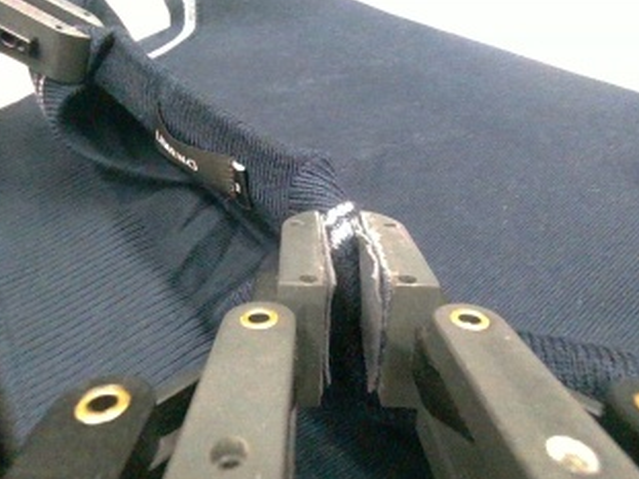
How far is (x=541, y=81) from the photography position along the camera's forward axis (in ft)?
0.89

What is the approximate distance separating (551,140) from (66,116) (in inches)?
9.62

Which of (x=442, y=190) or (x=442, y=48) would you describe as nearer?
(x=442, y=190)

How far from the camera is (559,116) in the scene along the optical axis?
0.25m

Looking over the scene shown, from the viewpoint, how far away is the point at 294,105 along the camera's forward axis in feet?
0.91

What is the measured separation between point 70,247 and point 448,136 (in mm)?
202

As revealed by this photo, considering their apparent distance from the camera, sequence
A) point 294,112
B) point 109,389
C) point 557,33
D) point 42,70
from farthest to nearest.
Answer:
point 557,33 > point 294,112 > point 42,70 > point 109,389

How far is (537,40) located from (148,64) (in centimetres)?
29.6

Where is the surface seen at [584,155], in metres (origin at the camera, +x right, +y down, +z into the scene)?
(0.135, -0.043, 0.232)

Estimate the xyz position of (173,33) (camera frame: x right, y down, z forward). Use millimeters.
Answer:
(-117, -164, 350)

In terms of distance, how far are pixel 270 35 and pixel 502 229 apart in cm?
24.2

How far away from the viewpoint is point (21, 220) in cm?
21.5

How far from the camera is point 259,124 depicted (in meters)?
0.26

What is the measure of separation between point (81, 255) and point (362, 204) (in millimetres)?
132

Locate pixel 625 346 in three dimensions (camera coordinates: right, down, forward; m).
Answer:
(0.107, 0.037, 0.159)

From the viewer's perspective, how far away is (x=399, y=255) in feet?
0.30

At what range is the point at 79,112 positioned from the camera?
8.17 inches

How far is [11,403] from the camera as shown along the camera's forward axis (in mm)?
153

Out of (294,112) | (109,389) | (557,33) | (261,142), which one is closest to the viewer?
(109,389)

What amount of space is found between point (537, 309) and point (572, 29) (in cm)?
28.7

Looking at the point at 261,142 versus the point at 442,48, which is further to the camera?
the point at 442,48

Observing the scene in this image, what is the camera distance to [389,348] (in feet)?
0.27

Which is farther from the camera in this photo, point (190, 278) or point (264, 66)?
point (264, 66)
